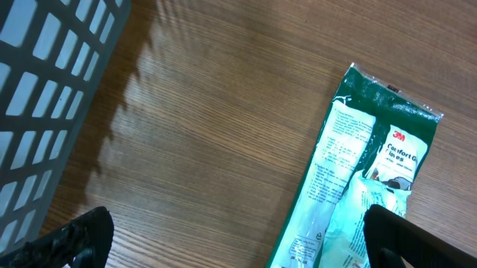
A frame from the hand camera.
The gripper's remaining advance to be level with the long green packet at <373, 115> is 19.0cm.
The lateral offset of the long green packet at <373, 115> from the gripper fingertips is 15.7cm to the right.
